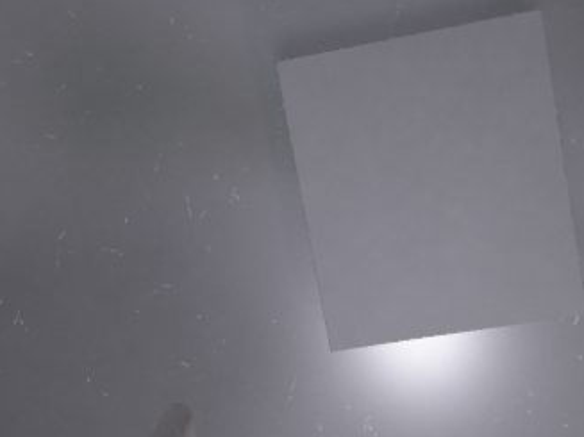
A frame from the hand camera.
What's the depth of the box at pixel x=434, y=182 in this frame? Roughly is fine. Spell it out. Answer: three hundred eighty-one millimetres
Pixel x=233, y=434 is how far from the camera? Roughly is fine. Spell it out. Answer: four hundred eighty millimetres
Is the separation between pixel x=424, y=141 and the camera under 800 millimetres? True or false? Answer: true
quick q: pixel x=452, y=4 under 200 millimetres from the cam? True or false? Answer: false
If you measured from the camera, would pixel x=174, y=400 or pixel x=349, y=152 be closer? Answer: pixel x=349, y=152
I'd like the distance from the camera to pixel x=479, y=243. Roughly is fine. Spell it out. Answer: three hundred eighty-two millimetres
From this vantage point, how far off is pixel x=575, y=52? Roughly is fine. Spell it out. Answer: three hundred seventy-four millimetres
